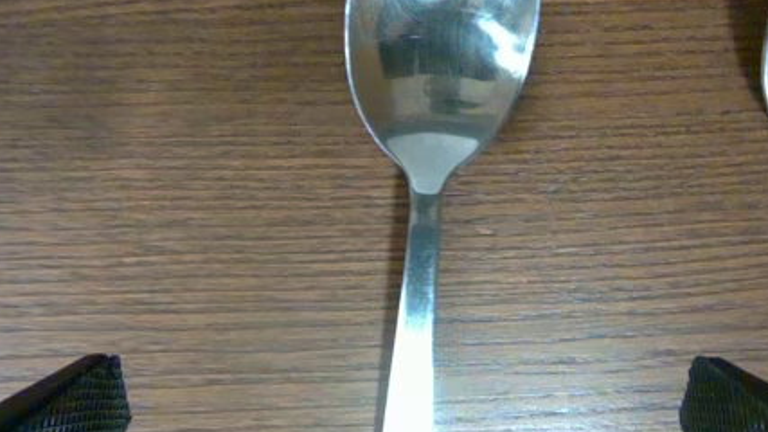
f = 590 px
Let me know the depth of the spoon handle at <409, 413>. 148 millimetres
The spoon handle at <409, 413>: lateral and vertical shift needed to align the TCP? 3 millimetres right; 46 millimetres down
